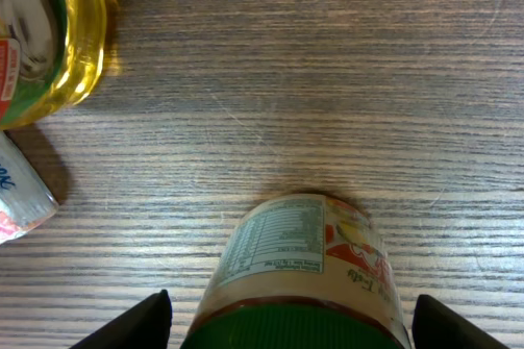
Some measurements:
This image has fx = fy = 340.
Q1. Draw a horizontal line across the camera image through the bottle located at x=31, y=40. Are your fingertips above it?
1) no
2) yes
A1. 1

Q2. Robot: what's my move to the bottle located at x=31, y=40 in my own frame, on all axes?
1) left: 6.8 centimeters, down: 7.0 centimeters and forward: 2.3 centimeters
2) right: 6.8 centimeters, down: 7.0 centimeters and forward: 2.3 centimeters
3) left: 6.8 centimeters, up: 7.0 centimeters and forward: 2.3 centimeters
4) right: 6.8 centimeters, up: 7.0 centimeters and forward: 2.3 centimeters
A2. 3

